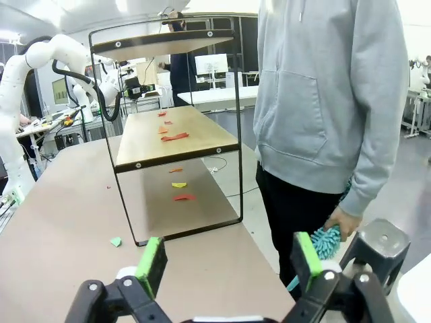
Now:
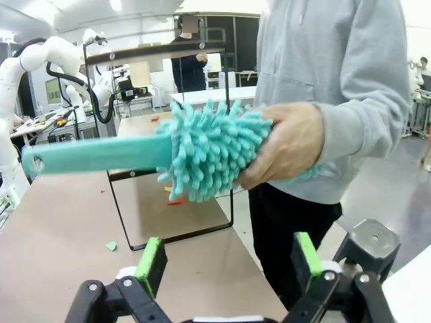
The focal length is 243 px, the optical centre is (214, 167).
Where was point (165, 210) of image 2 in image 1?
[172, 205]
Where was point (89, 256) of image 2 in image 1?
[93, 252]
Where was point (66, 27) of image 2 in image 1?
[72, 28]
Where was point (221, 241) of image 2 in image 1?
[230, 237]
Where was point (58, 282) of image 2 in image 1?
[60, 279]
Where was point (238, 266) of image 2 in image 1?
[248, 262]
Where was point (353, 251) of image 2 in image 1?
[363, 251]
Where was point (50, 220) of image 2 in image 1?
[55, 216]
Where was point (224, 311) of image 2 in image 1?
[234, 310]
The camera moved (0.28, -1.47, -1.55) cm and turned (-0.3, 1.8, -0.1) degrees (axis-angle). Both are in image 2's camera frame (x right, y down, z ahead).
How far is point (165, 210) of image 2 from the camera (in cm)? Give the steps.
Same point in image 1: (172, 205)
Lens distortion: small
Corrected for the turn = (172, 205) rotated by (0.3, -1.8, 0.1) degrees = (164, 204)
Parallax in y = 204 - 210 = -6 px, too small to triangulate
Depth by eye ≈ 54.4 cm
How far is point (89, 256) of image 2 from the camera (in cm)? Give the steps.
Same point in image 1: (93, 252)
Lens distortion: too large to triangulate
Depth by eye ≈ 41.0 cm
